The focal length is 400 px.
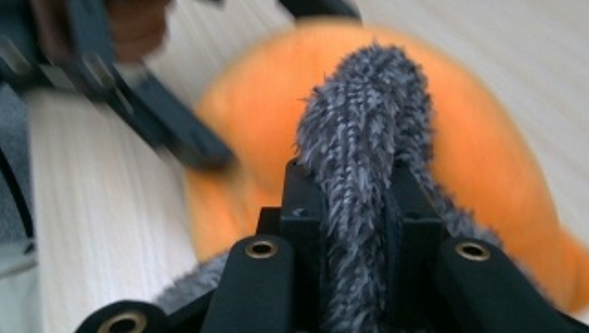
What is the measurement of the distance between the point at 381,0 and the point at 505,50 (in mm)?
114

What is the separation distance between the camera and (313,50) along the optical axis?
115mm

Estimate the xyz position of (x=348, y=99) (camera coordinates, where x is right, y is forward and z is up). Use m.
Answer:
(0.013, 0.094, 0.016)

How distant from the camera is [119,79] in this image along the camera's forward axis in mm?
122

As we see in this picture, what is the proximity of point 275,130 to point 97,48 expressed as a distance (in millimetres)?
63

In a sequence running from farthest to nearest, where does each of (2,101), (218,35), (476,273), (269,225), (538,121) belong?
(2,101)
(218,35)
(538,121)
(269,225)
(476,273)

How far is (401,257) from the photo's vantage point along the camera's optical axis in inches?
2.89

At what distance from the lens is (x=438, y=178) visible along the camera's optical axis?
0.103 metres

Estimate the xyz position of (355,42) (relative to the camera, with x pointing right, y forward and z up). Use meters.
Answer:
(0.018, 0.118, 0.037)

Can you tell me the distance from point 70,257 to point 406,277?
191 mm

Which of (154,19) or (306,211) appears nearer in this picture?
(306,211)

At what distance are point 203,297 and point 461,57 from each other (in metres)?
0.278

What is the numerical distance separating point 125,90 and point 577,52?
315 millimetres

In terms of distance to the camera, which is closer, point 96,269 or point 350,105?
point 350,105

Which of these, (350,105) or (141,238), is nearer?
(350,105)

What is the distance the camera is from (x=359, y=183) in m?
0.083

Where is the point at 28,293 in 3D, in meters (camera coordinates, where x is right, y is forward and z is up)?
(-0.195, 0.297, -0.093)

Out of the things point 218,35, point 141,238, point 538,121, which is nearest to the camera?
point 141,238

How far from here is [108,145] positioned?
0.254 meters

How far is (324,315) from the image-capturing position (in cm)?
7.7

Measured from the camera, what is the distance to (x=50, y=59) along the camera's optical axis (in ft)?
0.407

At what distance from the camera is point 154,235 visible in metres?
0.211

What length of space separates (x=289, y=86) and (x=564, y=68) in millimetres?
260
